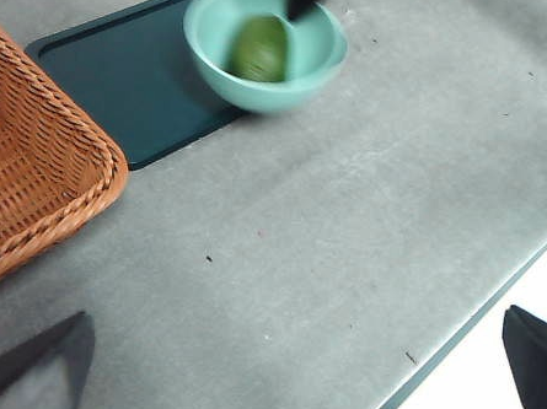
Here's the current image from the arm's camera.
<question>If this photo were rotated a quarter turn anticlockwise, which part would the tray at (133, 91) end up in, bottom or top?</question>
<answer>bottom</answer>
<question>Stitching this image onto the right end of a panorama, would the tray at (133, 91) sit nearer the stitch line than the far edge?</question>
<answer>yes</answer>
